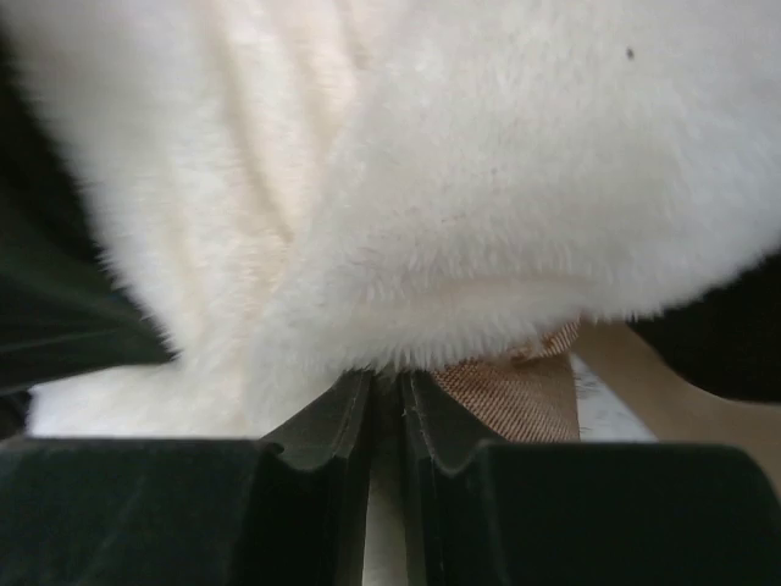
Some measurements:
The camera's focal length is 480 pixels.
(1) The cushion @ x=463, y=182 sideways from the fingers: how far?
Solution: Right by 0.020 metres
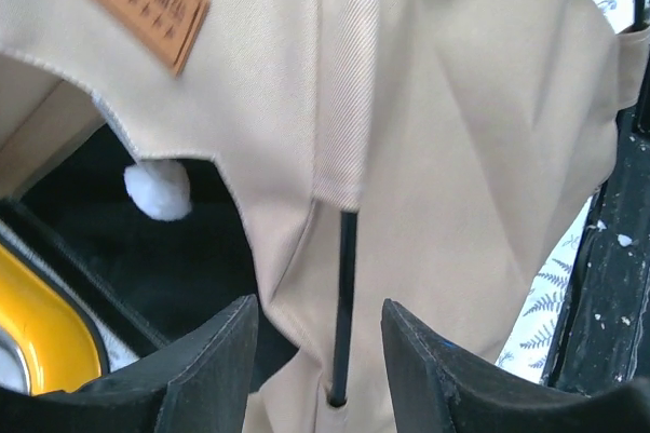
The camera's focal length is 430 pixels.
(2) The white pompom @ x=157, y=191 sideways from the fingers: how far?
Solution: Left by 0.114 metres
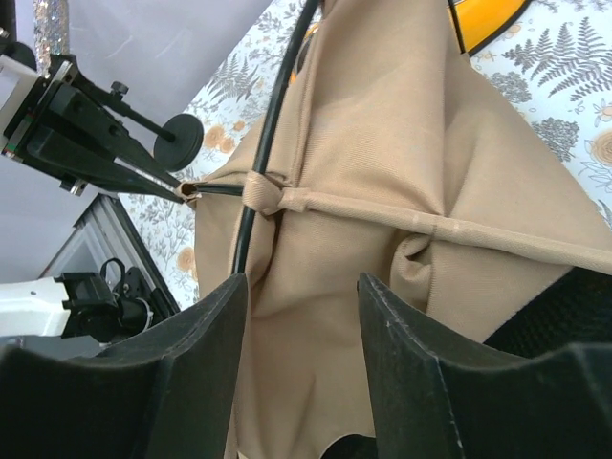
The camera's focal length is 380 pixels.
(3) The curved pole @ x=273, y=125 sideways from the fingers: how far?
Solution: Left by 0.014 metres
